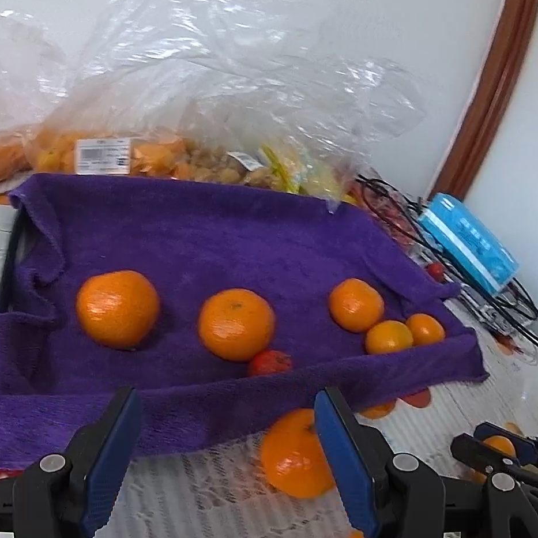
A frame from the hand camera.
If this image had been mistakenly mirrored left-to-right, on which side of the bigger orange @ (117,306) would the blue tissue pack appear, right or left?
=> left
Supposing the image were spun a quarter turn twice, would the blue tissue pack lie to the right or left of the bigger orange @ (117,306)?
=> left
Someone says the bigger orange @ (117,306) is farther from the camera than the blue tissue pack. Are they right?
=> no
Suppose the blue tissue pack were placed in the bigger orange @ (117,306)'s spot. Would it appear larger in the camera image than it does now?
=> yes
